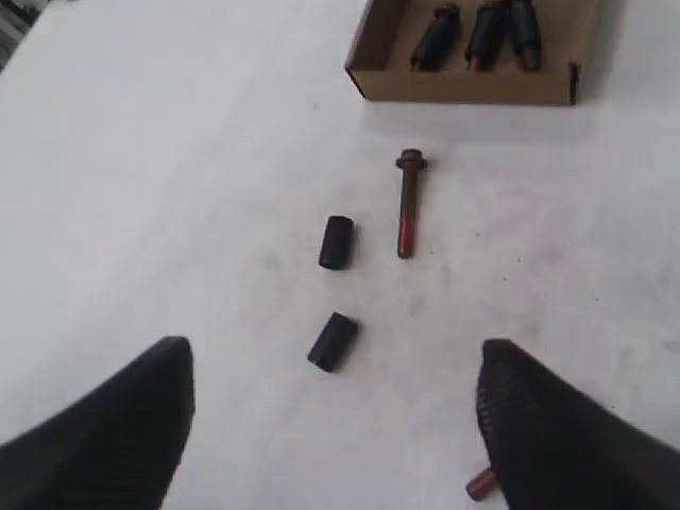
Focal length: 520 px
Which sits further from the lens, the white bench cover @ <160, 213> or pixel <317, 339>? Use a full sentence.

Between pixel <317, 339> and the white bench cover @ <160, 213>, the one lying at greater depth is the white bench cover @ <160, 213>.

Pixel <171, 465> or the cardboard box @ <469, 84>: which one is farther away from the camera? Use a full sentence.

Between pixel <171, 465> and the cardboard box @ <469, 84>, the one lying at greater depth is the cardboard box @ <469, 84>.

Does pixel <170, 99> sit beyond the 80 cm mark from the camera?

Nope.

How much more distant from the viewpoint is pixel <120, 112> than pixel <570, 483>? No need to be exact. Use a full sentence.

In this image, pixel <120, 112> is behind pixel <570, 483> by roughly 44 cm.

